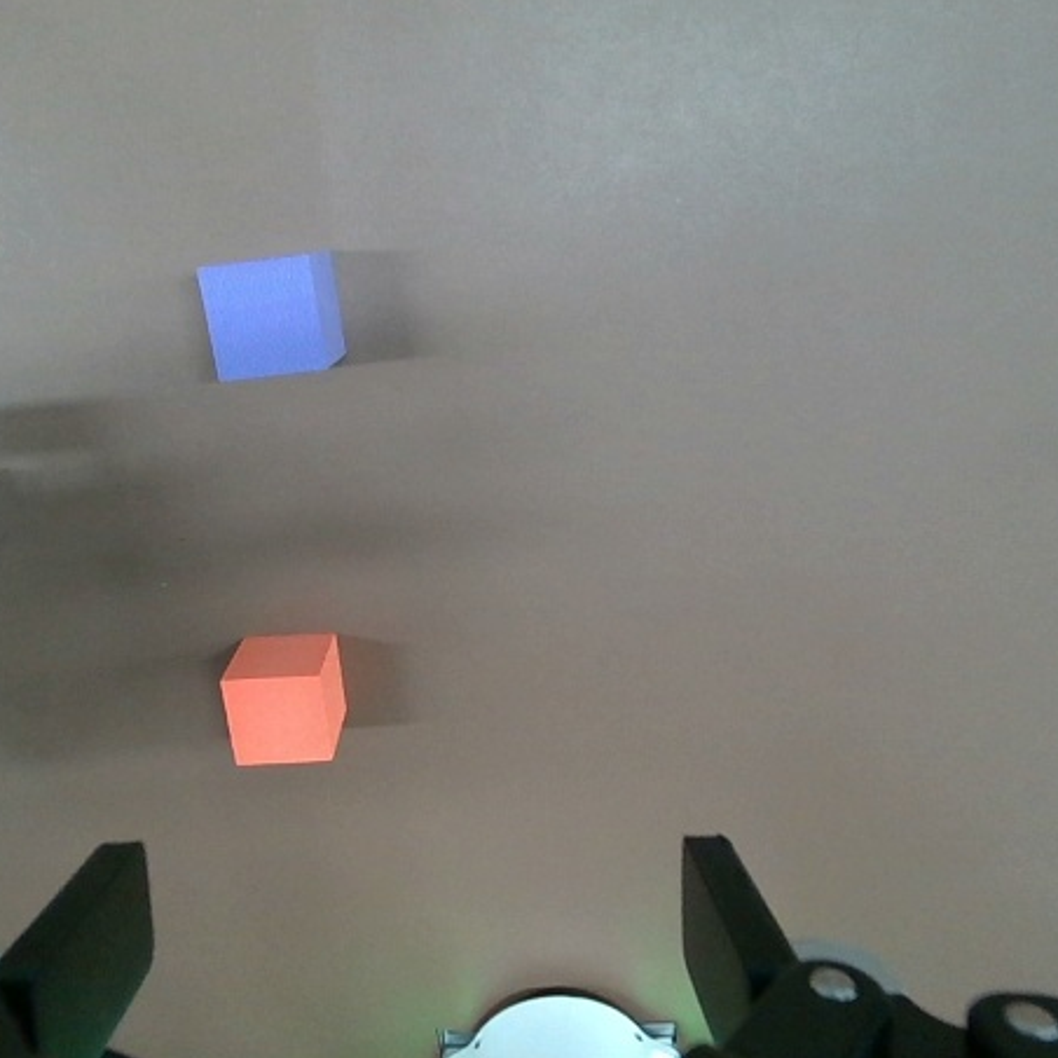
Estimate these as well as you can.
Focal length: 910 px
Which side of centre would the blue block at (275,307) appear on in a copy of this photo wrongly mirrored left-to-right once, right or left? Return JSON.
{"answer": "right"}
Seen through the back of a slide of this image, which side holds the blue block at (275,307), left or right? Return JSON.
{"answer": "right"}
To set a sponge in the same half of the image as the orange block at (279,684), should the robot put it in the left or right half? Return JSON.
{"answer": "left"}
